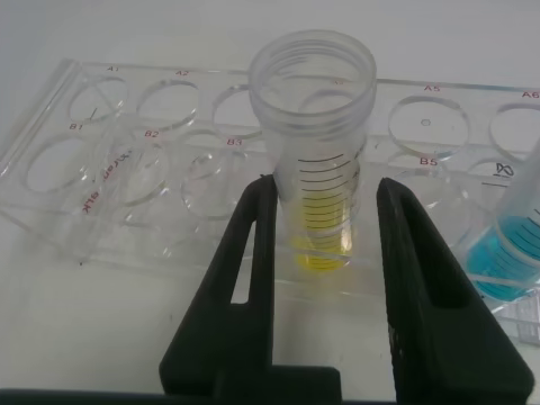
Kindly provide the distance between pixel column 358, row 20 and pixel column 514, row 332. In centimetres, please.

23.5 cm

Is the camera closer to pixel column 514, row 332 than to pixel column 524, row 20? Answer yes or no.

yes

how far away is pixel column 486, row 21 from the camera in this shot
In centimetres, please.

25.4 cm

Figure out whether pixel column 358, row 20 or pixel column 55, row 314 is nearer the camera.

pixel column 55, row 314

